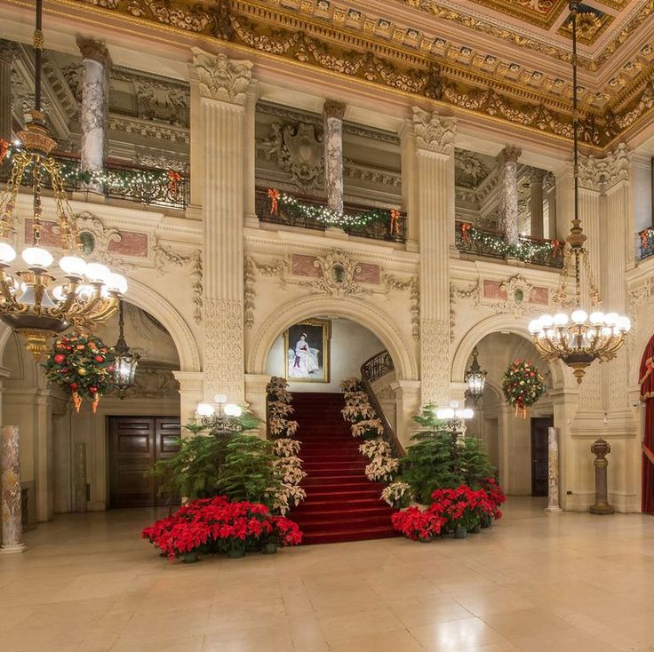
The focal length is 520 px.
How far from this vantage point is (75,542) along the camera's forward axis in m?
7.86

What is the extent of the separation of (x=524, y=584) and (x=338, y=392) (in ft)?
28.0

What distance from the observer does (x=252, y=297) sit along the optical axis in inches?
328

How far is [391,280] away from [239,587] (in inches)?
223

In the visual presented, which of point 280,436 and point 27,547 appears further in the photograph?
point 280,436

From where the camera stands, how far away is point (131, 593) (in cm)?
522

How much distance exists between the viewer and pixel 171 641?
161 inches

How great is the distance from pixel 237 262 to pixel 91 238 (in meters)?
2.13

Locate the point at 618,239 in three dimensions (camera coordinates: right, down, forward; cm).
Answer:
(605, -180, 1077)

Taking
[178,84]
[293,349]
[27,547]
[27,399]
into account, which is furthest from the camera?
[293,349]

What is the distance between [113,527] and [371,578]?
561 cm

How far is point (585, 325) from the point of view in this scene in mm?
6414

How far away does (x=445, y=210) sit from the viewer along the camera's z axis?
31.8ft

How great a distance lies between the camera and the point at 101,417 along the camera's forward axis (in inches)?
457

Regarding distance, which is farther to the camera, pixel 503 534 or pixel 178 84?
pixel 178 84

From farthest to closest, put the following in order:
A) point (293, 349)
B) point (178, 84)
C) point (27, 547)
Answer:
point (293, 349) → point (178, 84) → point (27, 547)

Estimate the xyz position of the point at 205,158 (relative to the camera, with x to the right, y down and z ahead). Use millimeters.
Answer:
(-1913, -2642, 8188)

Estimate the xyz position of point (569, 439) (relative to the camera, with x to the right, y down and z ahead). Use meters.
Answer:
(4.81, 2.25, 10.31)

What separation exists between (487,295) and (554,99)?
4469mm

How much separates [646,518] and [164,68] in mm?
11260

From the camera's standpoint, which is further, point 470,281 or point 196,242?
point 470,281

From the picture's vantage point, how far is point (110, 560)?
6.67 meters

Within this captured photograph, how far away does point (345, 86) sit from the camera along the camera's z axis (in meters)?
9.31
